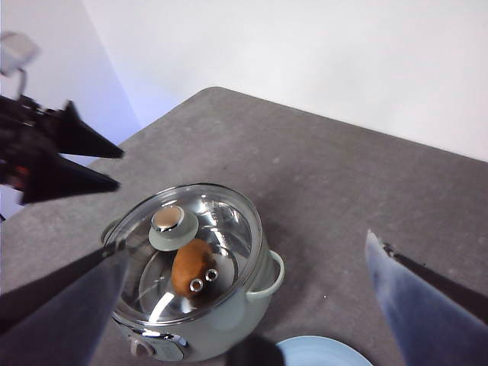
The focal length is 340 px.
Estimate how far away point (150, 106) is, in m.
1.451
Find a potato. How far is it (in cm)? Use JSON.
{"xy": [191, 267], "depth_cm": 50.0}
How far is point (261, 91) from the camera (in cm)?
98.8
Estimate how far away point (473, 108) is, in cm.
64.5
